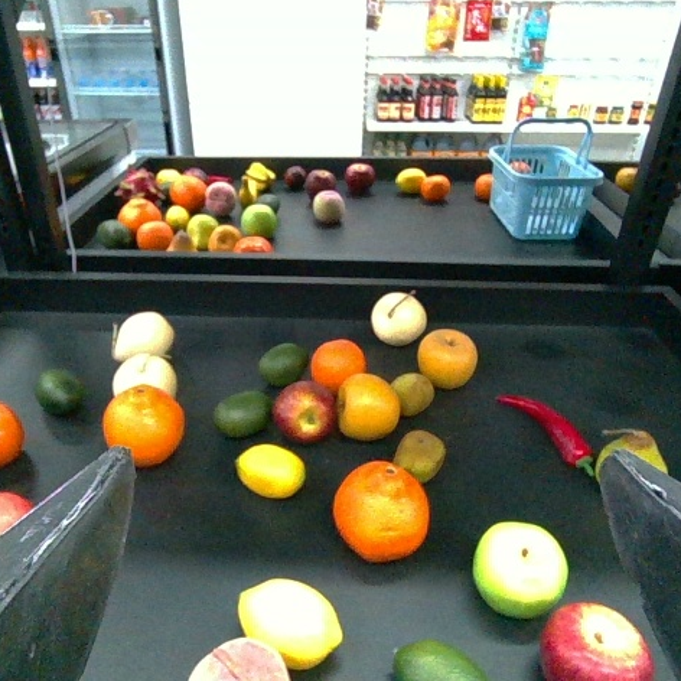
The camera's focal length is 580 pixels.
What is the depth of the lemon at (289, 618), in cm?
49.6
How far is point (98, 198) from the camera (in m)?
1.43
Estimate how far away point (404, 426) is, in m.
0.78
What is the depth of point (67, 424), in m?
0.77
